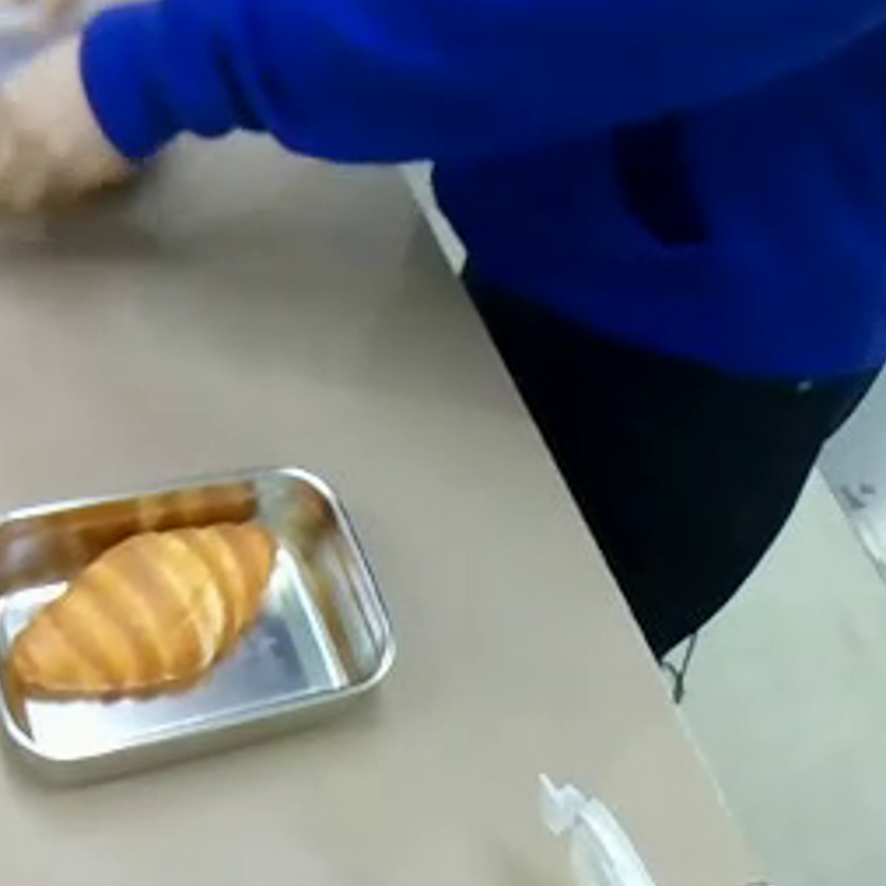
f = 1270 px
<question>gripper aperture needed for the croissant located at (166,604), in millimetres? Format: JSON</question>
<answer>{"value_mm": 73}</answer>
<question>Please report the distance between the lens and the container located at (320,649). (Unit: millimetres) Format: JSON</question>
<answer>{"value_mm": 637}</answer>
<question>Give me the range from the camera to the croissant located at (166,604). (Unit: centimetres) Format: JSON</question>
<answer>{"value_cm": 57.4}</answer>
